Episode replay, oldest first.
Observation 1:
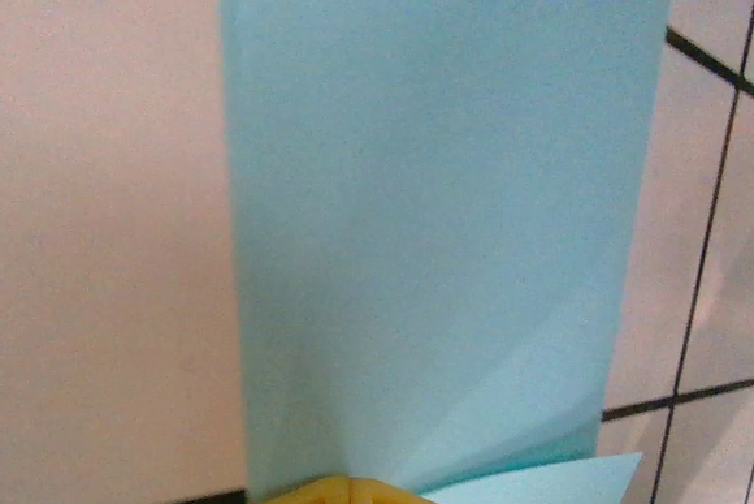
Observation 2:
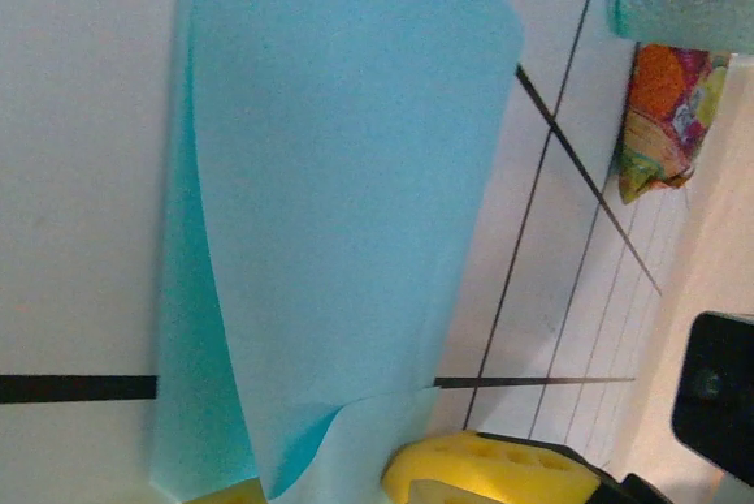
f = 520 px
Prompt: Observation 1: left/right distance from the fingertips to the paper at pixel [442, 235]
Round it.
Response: 2 centimeters right.

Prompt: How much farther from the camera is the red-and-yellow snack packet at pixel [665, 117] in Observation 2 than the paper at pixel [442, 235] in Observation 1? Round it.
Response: 15 centimeters.

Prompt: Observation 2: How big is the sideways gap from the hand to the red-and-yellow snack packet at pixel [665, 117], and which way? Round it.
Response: 16 centimeters right.

